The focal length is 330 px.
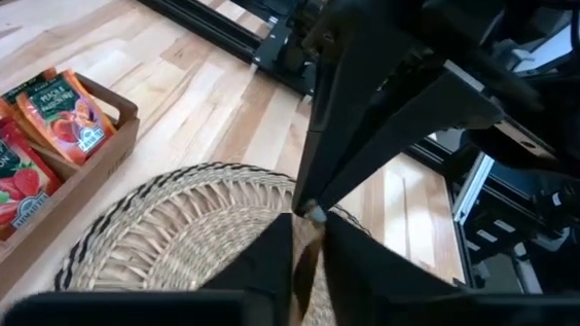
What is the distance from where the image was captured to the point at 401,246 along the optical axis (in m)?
0.455

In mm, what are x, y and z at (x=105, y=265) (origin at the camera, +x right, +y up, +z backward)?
(-152, -85, -266)

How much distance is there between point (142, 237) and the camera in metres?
0.296

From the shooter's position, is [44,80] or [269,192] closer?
[44,80]

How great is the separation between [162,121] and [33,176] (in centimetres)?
17.2

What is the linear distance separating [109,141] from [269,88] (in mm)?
306

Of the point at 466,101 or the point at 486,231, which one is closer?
the point at 466,101

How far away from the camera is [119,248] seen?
280 millimetres

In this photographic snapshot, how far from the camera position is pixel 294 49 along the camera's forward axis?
553mm

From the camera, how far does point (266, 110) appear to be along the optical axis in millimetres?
509

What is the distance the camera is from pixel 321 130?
0.427 feet

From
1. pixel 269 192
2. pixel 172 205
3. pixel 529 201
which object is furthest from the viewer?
pixel 529 201

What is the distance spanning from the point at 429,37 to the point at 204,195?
0.941 feet

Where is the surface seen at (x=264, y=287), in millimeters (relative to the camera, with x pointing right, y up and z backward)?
(-5, -23, -60)

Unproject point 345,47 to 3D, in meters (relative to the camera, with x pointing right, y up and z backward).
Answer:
(0.020, 0.041, -0.121)

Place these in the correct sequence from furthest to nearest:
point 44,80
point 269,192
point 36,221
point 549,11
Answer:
point 269,192 > point 44,80 > point 36,221 > point 549,11

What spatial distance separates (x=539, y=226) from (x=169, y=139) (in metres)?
0.687

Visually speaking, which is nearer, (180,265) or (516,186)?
(180,265)

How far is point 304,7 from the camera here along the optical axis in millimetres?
512

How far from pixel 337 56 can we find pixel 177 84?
1.227 feet

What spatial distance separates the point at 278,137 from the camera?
48.2 cm

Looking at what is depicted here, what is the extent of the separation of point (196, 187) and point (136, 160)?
69 millimetres

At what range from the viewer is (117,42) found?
0.452m
